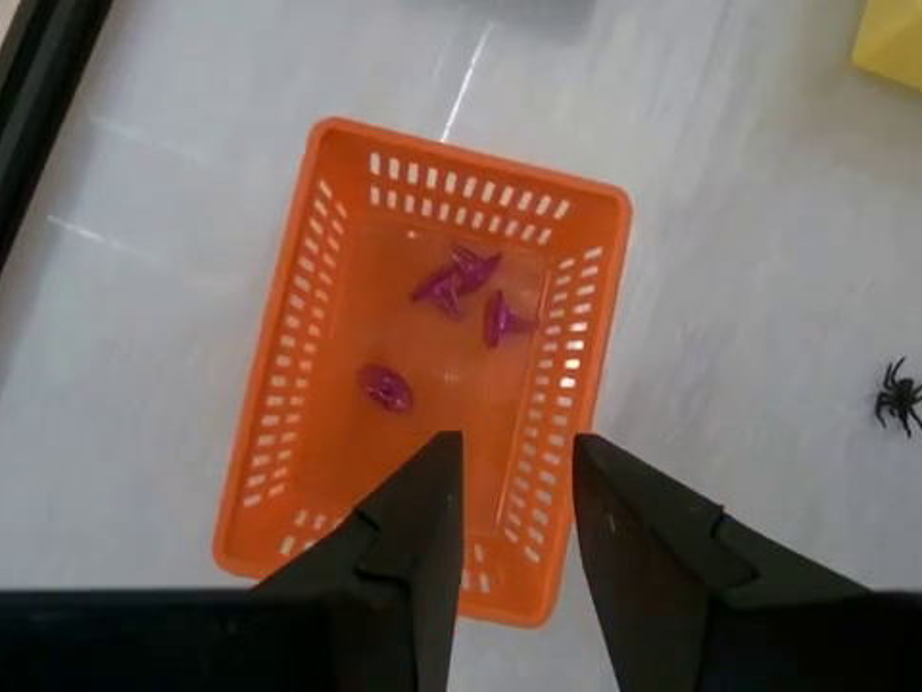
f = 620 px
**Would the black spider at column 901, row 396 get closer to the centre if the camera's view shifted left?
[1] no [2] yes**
[1]

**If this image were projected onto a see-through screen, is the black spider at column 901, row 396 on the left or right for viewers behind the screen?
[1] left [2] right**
[1]

